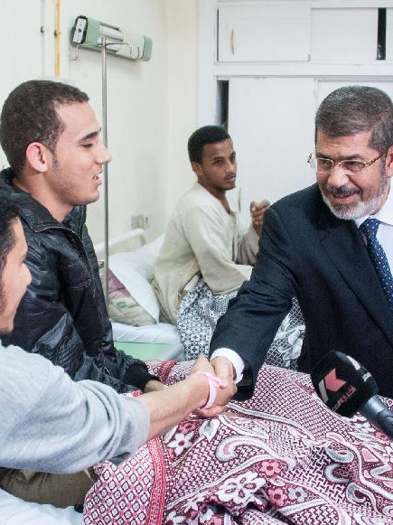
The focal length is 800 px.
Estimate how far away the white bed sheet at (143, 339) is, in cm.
366.6
